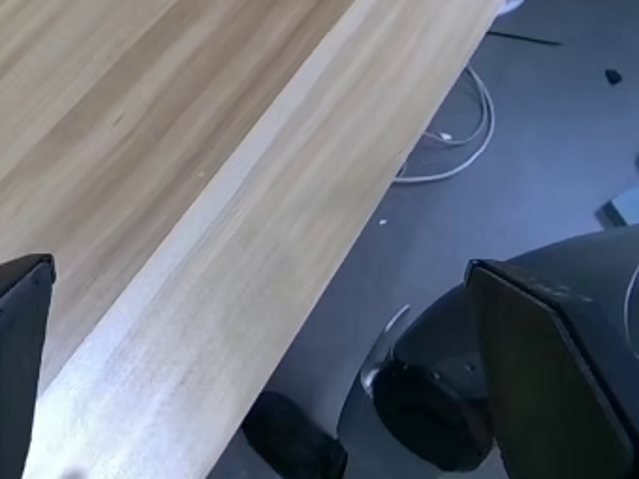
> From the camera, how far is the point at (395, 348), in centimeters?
It's 50.4 centimeters away.
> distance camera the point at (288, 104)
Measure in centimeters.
Estimated at 27.5 centimeters.
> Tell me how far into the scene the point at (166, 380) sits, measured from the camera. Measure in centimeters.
It's 21.4 centimeters away.
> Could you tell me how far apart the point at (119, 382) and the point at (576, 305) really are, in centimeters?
~14.3 centimeters
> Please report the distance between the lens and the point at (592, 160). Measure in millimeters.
It's about 1140 millimeters away.
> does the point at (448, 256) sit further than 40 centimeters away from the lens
Yes
